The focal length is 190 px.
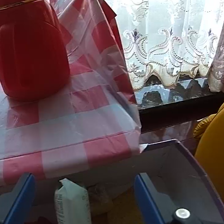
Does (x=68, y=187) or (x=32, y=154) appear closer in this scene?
(x=68, y=187)

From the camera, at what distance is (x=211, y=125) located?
1.927 feet

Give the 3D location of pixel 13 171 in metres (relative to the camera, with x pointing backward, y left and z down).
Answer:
(-0.211, 0.124, 0.075)

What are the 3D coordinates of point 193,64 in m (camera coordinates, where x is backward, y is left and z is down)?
(-1.113, -0.525, -0.302)

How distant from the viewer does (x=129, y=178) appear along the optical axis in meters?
0.33

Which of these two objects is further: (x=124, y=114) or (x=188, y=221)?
(x=124, y=114)

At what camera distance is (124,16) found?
2.498 ft

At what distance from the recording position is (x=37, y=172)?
215 mm

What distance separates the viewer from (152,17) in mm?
791

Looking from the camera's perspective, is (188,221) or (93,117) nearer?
(188,221)

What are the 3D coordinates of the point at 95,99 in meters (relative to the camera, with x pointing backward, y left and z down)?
(-0.311, 0.027, -0.021)

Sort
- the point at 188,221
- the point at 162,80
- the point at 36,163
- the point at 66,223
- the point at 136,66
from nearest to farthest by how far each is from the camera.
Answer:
the point at 188,221 → the point at 66,223 → the point at 36,163 → the point at 136,66 → the point at 162,80

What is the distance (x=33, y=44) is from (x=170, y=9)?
2.484 ft

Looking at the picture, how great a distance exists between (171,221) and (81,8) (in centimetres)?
40.9

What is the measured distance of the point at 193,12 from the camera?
0.83 m

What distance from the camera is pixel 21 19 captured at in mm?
225

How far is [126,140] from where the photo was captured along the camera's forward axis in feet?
0.82

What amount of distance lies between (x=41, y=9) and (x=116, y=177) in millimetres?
299

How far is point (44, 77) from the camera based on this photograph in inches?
11.44

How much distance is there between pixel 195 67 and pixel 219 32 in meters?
0.30

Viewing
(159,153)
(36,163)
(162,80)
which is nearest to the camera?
(36,163)

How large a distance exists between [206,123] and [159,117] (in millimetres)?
411

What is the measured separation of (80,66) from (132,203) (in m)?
0.29
